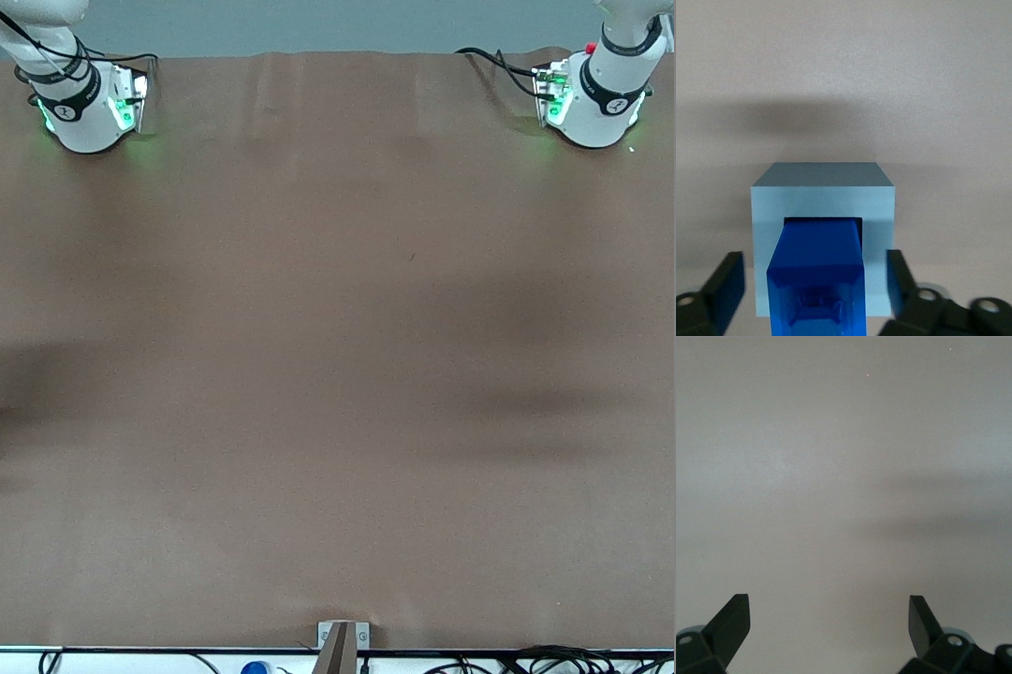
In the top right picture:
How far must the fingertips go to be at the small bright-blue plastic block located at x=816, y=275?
1.4 cm
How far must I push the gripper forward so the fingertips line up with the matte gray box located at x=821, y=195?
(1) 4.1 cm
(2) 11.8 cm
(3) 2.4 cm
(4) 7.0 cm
(1)
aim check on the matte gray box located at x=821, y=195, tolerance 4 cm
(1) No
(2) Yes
(2)
